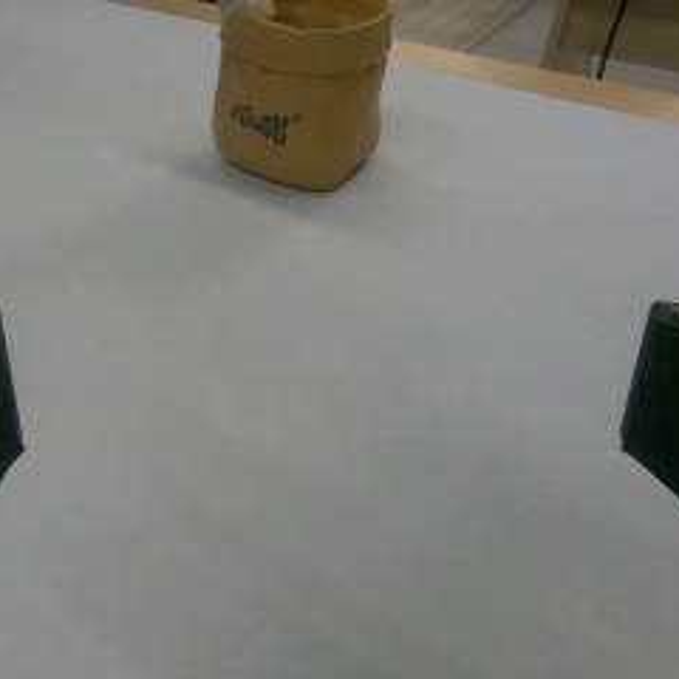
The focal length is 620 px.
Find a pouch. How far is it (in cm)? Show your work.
Position in the image: (301, 91)
Edge pixels: (217, 88), (381, 98)
Size in pixels = sqrt((381 - 217)^2 + (98 - 88)^2) = 164 px
Actual size: about 7.8 cm
Depth = focal length * actual size / size in pixels = 620 * 7.8 / 164 = 29.5 cm
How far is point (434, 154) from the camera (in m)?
0.333
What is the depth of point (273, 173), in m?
0.306
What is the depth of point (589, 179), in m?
0.310
